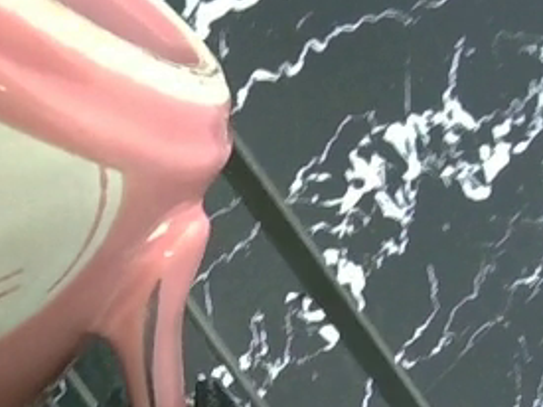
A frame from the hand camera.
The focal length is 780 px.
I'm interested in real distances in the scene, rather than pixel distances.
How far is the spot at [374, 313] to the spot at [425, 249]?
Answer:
2.0 inches.
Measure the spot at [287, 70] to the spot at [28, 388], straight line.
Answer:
10.6 inches.
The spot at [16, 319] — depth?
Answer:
3.5 inches.
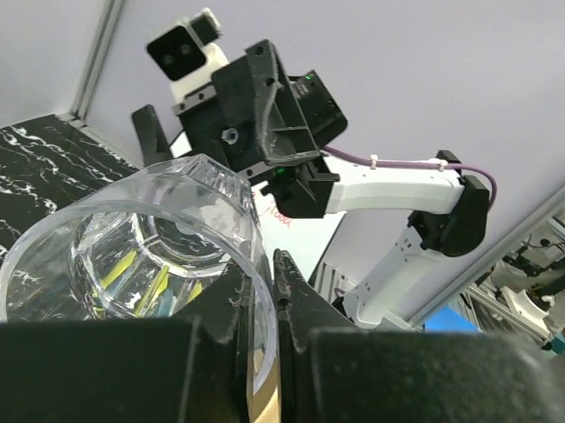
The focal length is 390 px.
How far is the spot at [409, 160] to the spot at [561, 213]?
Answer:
21.8 inches.
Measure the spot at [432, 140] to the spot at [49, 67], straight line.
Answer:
32.5 inches.
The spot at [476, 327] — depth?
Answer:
48.7 inches.
